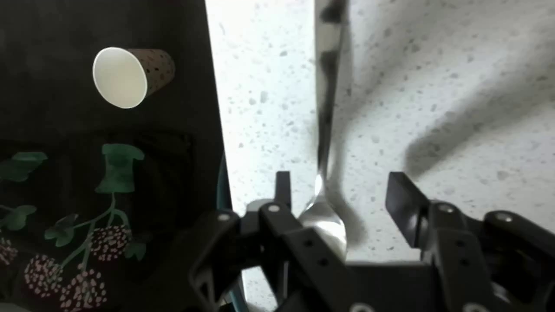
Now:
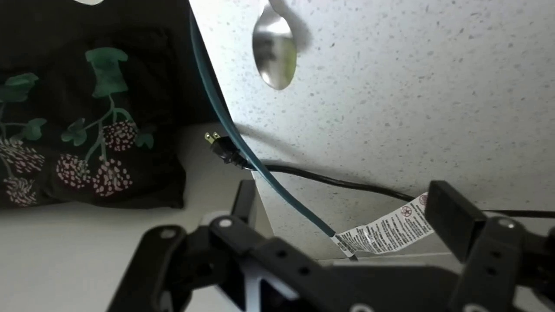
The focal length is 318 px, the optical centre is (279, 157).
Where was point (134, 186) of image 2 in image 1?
[106, 304]
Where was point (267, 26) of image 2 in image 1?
[318, 218]
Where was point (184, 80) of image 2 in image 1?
[196, 186]
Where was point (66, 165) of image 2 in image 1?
[38, 267]
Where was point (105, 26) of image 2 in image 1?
[131, 123]
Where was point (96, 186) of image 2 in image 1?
[63, 299]
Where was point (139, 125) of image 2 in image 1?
[134, 233]
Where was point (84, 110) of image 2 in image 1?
[81, 205]
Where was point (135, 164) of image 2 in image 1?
[116, 280]
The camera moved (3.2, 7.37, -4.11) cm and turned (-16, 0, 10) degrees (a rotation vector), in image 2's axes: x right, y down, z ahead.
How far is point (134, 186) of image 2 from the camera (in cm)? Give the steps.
Same point in image 1: (106, 304)
Lens distortion: small
With the camera's turn undone = (106, 304) rotated by (16, 0, -10) degrees = (140, 231)
Shift in y = 231 - 186 = 45 px
Pixels from centre = 231 - 157 = 74 px
Depth = (focal length * move down - pixels from centre * move ahead) / shift = (318 * 7.37 - 74 * (-4.11)) / 45 = (2343.66 - (-304.14)) / 45 = 2647.8 / 45 = 58.8 cm
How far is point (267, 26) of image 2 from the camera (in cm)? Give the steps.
Same point in image 1: (318, 218)
Lens distortion: small
With the camera's turn undone = (318, 218) rotated by (16, 0, -10) degrees = (320, 121)
Shift in y = 121 - 26 = 95 px
Pixels from centre = 121 - 157 = -36 px
Depth = (focal length * move down - pixels from centre * move ahead) / shift = (318 * 7.37 - (-36) * (-4.11)) / 95 = (2343.66 - 147.96) / 95 = 2195.7 / 95 = 23.1 cm
